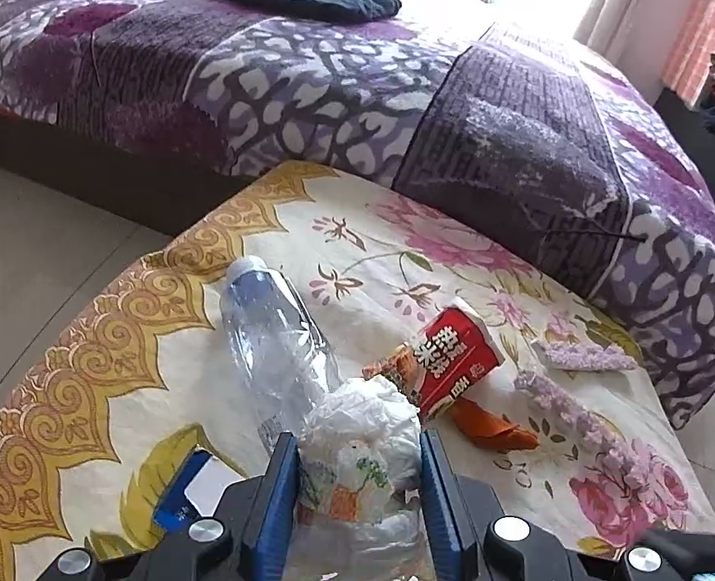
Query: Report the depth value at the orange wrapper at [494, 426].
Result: 11.7 inches
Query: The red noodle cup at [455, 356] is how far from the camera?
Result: 11.3 inches
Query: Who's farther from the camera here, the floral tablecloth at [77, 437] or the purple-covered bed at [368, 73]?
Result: the purple-covered bed
